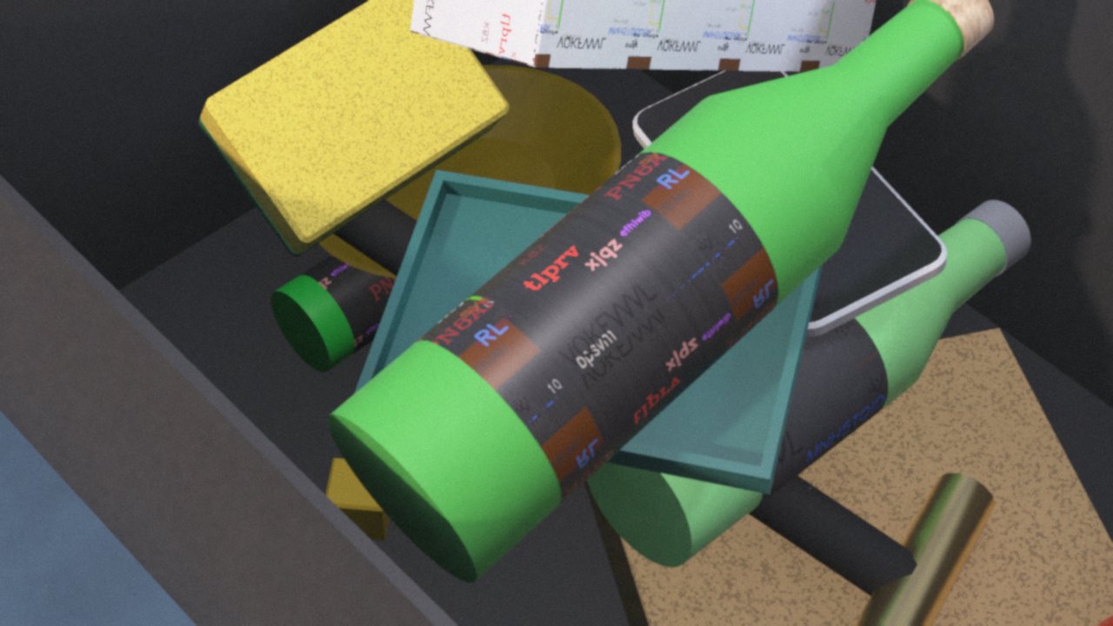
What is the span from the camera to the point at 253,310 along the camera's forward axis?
914 millimetres

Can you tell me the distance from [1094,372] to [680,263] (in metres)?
0.332

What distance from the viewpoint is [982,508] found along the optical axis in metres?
0.765

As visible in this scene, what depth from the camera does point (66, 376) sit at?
0.739m

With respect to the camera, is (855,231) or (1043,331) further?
(1043,331)

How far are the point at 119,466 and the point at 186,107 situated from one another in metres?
0.206

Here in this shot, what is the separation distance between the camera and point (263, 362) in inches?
35.17

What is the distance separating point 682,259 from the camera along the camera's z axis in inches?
24.81

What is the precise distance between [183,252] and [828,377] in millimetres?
373

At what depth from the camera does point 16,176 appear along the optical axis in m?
0.826

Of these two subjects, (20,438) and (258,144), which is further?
(20,438)

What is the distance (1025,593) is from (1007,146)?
0.208 meters

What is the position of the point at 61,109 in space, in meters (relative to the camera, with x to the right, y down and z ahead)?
(-0.223, -0.091, 0.822)

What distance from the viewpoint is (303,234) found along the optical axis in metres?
0.733

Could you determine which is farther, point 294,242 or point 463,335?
point 294,242

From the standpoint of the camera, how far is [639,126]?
0.810 m

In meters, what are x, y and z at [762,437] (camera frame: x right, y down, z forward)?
(0.077, 0.047, 0.683)
